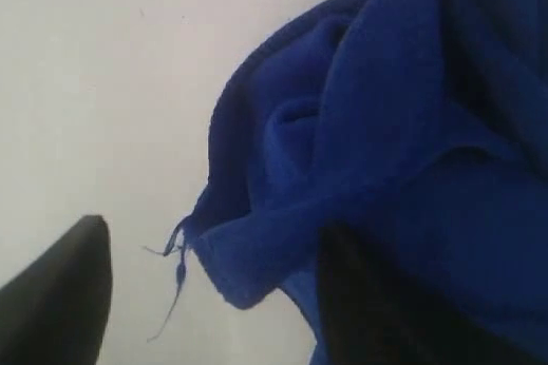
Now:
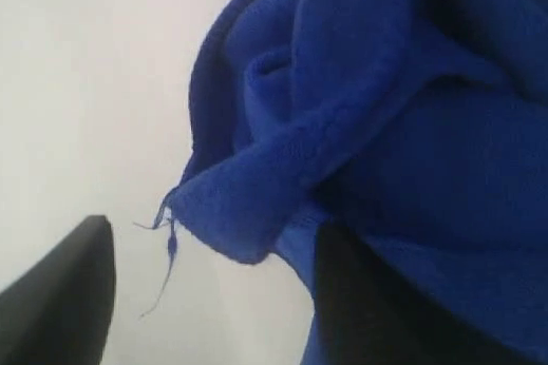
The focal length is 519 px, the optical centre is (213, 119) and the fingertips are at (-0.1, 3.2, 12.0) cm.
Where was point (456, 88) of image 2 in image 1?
[472, 159]
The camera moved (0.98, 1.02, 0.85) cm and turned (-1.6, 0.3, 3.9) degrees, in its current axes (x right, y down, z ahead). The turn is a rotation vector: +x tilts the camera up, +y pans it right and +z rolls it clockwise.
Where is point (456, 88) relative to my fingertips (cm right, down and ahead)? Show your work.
In image 1: (472, 159)
Lens distortion: small
Without the rotation = (472, 159) rotated by (1.6, -0.3, -3.9) degrees = (470, 127)
Shift in y = 127 − 88 = 39 px
Pixels from centre = 127 − 119 = 8 px
Depth = (focal length × move down − pixels from centre × move ahead) ÷ shift = (519 × 1.02 − 8 × 0.85) ÷ 39 = (529.38 − 6.8) ÷ 39 = 522.58 ÷ 39 = 13.4 cm
Right of the camera = (x − centre x) × depth ÷ focal length = (456 − 213) × 13.4 ÷ 519 = 6.3 cm
Down from the camera = (y − centre y) × depth ÷ focal length = (88 − 119) × 13.4 ÷ 519 = -0.8 cm
Offset = (right, down, depth) − fingertips = (6.3, -0.8, 13.4) − (-0.1, 3.2, 12.0) = (6.4, -4.0, 1.4) cm
Would the fingertips close on that exact spot? no
